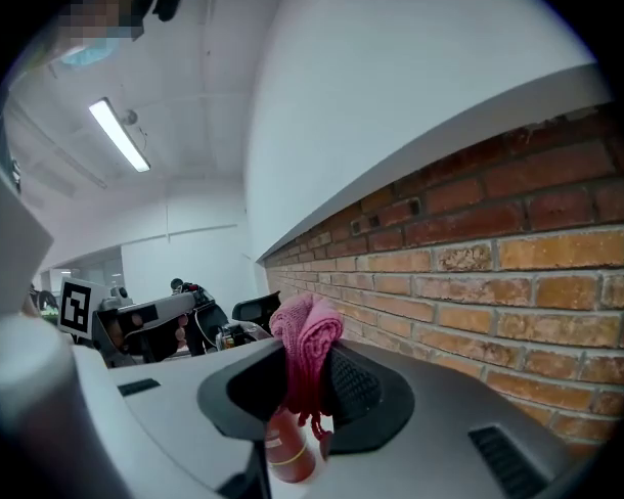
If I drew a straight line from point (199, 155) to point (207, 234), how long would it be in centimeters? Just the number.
131.2
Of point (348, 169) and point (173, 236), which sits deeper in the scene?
point (173, 236)
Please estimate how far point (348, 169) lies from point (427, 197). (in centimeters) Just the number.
17.2
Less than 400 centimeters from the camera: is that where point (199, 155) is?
yes
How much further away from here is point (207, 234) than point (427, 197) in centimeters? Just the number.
211.8
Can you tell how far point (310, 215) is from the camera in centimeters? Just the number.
45.8
